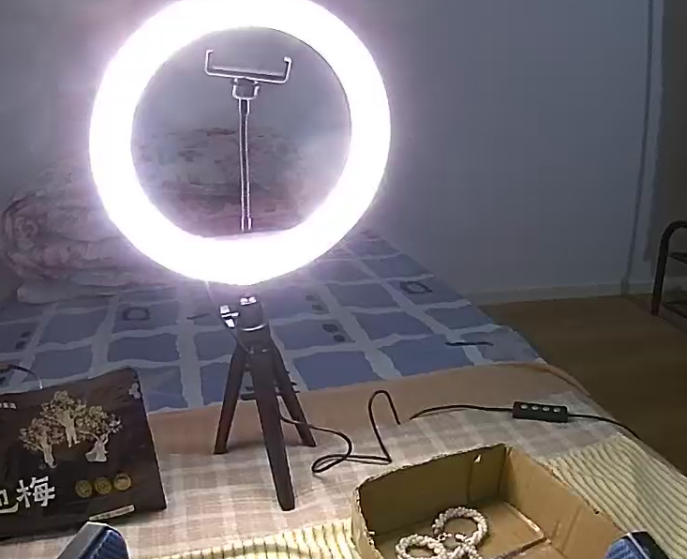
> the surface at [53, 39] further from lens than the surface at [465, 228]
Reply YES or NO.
NO
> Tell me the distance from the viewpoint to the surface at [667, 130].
6.9 ft
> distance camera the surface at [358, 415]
2.3 ft
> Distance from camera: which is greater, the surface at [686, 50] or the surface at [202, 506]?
the surface at [686, 50]
